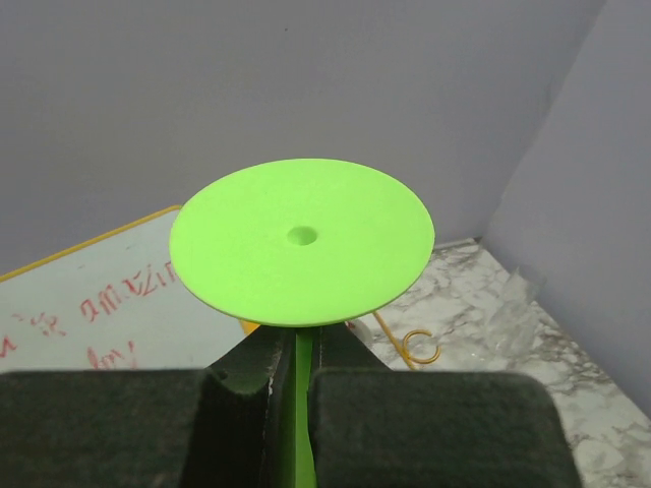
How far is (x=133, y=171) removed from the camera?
0.613m

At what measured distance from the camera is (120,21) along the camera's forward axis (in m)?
0.477

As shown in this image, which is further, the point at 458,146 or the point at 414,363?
the point at 458,146

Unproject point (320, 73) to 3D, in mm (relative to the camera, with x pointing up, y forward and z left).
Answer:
(275, 623, 13)

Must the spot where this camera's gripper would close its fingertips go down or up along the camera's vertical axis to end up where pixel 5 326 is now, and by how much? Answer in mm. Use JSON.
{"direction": "down", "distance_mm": 72}

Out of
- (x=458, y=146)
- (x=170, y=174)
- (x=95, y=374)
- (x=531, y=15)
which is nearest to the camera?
(x=95, y=374)

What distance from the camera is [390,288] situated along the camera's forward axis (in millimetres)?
97

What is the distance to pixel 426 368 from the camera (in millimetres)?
752

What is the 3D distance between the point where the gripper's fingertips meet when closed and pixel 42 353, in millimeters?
493

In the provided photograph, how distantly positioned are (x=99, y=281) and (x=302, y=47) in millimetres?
437

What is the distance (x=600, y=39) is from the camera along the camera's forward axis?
29.66 inches

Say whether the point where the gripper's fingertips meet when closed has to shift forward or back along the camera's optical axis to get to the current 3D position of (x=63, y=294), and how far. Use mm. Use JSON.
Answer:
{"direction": "forward", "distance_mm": 353}

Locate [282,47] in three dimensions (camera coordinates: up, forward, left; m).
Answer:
(0.291, 0.571, 0.067)

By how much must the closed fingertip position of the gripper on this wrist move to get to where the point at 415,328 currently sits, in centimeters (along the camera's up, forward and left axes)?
(-14.6, 67.1, -18.5)

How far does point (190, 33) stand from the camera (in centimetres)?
51.3

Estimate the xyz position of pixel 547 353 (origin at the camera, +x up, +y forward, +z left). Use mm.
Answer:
(-219, 828, -458)

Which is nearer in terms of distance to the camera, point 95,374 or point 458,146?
point 95,374

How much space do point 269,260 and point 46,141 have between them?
58.5cm

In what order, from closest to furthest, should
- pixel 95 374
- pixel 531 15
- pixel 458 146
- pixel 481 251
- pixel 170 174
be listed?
pixel 95 374 < pixel 170 174 < pixel 531 15 < pixel 458 146 < pixel 481 251

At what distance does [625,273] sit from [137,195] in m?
0.923

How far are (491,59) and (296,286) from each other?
0.790 m

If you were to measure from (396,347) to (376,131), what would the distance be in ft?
1.342

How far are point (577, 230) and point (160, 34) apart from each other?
0.872 m

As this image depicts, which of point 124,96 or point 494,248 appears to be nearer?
point 124,96

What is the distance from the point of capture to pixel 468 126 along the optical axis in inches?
32.48

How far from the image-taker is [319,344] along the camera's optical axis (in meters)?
0.093

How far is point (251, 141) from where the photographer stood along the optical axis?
2.154ft
